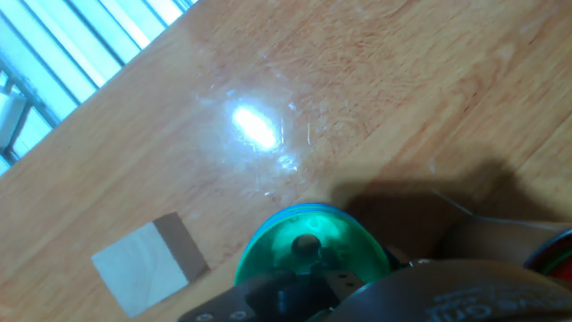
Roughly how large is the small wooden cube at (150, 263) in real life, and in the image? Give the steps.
Real size ≈ 6.3 cm
Endpoints: (109, 288), (191, 240)
Size in the image = sqrt((191 - 109)^2 + (288 - 240)^2) = 95 px
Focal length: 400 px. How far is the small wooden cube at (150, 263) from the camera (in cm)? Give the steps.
Depth = focal length * real size / size in the image = 400 * 6.3 / 95 = 26.5 cm
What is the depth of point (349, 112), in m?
0.317
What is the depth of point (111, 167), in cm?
31.7
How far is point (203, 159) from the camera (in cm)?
31.7
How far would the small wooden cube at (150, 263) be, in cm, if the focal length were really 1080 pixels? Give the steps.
Depth = focal length * real size / size in the image = 1080 * 6.3 / 95 = 71.6 cm
